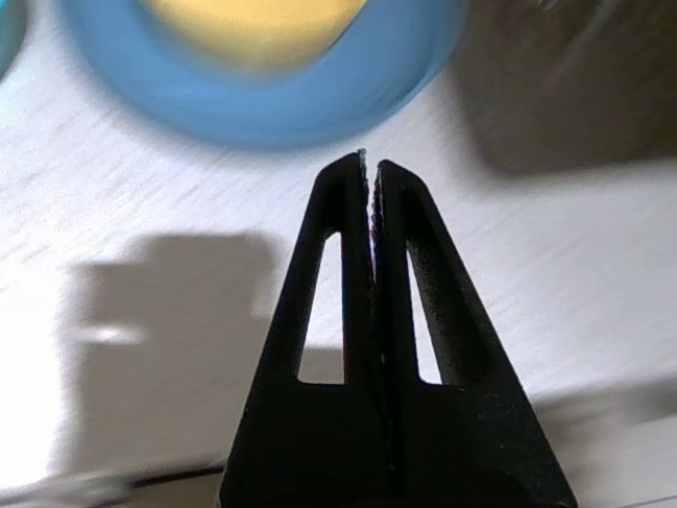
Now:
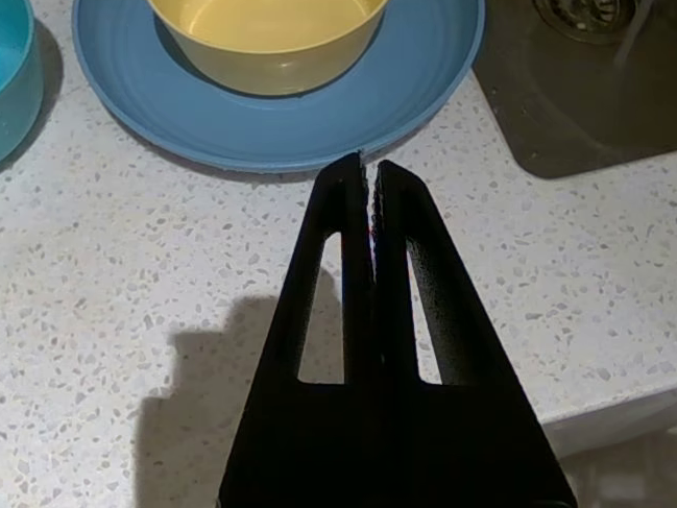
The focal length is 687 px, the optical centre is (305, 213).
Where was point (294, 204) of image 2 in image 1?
[259, 178]
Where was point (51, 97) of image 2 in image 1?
[20, 39]
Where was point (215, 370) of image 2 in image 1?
[169, 332]
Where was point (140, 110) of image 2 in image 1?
[114, 65]
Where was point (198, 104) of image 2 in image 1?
[173, 67]
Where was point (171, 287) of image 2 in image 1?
[131, 246]
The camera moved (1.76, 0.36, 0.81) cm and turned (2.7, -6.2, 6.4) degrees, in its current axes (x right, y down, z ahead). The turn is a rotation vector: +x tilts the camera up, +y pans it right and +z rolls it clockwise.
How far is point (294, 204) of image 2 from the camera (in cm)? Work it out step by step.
Same point in image 1: (259, 178)
Lens distortion: small
Corrected for the turn = (259, 178) rotated by (-2.7, 6.2, -6.4) degrees = (331, 212)
Shift in x = 331 − 294 = 37 px
Pixels from centre = 331 − 305 = 26 px
Depth = (focal length × move right − pixels from centre × move ahead) / shift = (687 × 1.76 − 26 × 0.81) / 37 = (1209.12 − 21.06) / 37 = 1188.06 / 37 = 32.1 cm
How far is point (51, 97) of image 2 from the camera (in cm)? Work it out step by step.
Same point in image 1: (20, 39)
Lens distortion: small
Corrected for the turn = (20, 39) rotated by (-2.7, 6.2, -6.4) degrees = (91, 106)
Shift in x = 91 − 51 = 40 px
Pixels from centre = 91 − 305 = -214 px
Depth = (focal length × move right − pixels from centre × move ahead) / shift = (687 × 1.76 − (-214) × 0.81) / 40 = (1209.12 − (-173.34)) / 40 = 1382.46 / 40 = 34.6 cm
